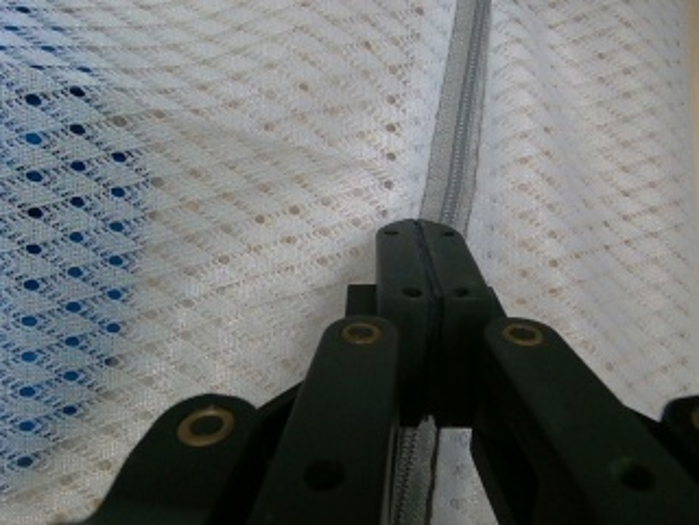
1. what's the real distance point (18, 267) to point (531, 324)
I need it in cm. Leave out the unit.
9.6
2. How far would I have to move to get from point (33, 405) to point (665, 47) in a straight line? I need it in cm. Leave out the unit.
18.8
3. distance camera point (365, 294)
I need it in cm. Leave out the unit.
9.0
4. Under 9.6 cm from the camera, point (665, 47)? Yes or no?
No
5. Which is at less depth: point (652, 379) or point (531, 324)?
point (531, 324)
